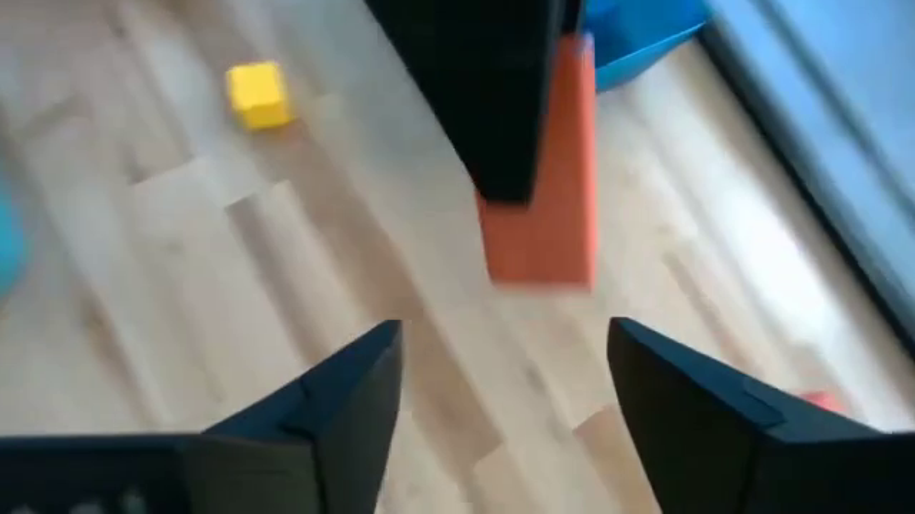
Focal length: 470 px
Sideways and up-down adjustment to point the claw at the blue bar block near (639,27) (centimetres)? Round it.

Right: 13 centimetres, up: 10 centimetres.

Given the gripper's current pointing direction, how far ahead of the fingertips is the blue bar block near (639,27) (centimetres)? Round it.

32 centimetres.

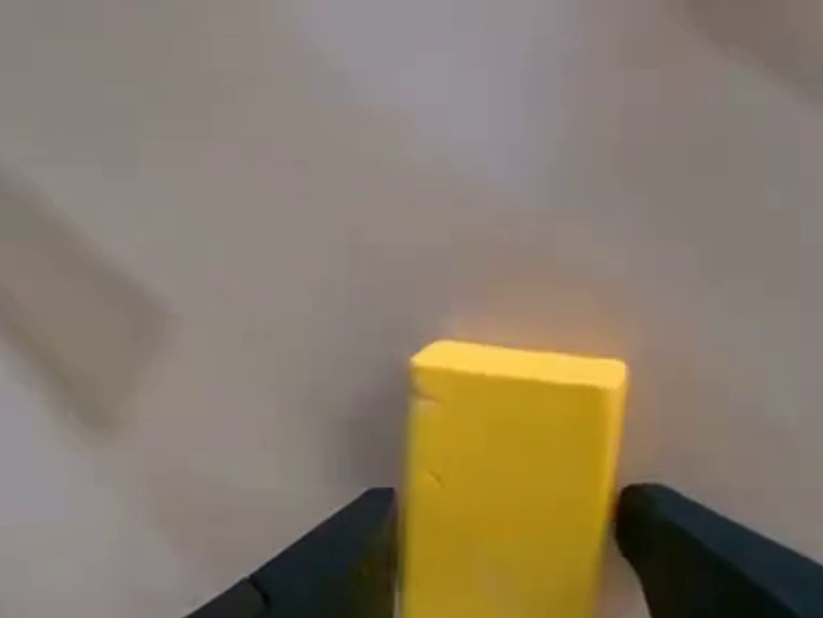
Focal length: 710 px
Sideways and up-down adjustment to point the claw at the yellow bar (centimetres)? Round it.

Left: 0 centimetres, up: 2 centimetres.

